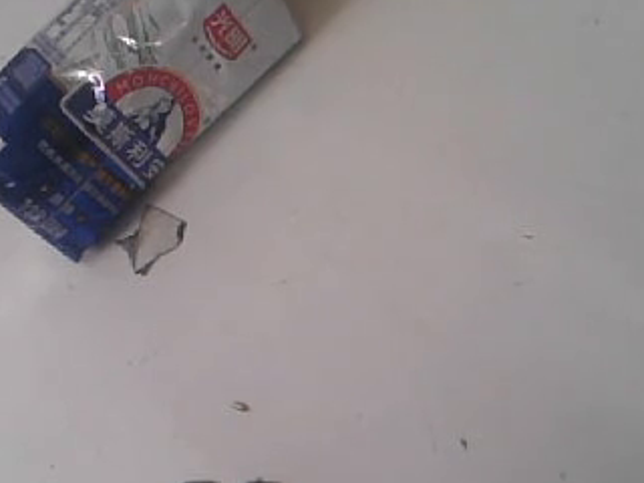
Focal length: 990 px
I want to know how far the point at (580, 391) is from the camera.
205 mm
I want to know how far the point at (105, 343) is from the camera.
272 mm
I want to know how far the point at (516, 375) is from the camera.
213 mm
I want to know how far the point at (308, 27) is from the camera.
303 mm
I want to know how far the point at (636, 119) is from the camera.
235 mm
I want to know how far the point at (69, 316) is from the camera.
283 mm
